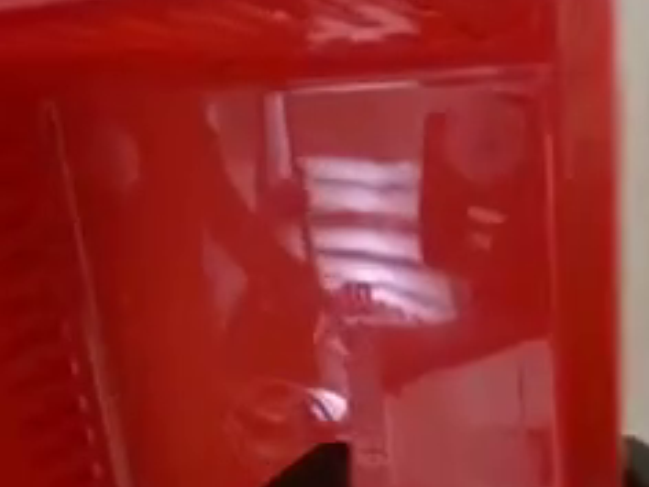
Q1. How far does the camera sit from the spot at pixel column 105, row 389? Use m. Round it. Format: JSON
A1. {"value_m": 0.19}

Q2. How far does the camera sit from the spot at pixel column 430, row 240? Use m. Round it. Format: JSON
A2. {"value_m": 0.16}

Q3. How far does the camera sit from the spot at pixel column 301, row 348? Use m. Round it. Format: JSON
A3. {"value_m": 0.18}

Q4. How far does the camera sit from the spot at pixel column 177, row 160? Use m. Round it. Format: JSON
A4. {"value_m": 0.17}

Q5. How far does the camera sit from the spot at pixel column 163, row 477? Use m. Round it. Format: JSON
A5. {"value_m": 0.19}

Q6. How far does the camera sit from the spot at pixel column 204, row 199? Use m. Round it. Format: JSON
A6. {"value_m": 0.17}

